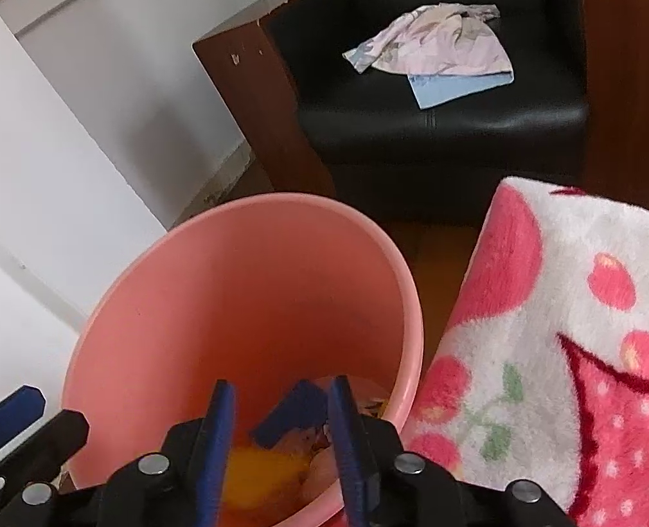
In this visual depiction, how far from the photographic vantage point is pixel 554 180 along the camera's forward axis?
0.607m

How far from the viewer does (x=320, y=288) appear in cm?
28.1

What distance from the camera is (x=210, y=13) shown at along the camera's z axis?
1.096 metres

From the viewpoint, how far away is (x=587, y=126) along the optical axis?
509 millimetres

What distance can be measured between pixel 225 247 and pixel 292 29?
2.038 feet

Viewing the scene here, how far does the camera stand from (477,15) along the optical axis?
754 millimetres

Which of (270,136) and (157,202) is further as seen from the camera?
(157,202)

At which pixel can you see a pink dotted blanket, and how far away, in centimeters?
(599, 442), 12.9 centimeters

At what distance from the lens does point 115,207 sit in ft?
2.478

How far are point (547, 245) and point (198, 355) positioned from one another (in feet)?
0.896

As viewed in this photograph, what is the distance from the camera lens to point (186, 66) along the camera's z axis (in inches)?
42.48

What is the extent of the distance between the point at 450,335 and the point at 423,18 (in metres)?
0.772

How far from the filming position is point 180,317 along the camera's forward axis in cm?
29.6

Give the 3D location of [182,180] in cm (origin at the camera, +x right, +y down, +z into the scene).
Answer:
(-43.6, -26.3, 116.2)

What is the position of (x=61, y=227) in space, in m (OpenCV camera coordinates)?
(-0.518, -0.080, 0.659)

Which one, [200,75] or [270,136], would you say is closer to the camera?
[270,136]

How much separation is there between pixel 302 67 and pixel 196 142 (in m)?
0.573

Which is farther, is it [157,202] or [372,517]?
[157,202]
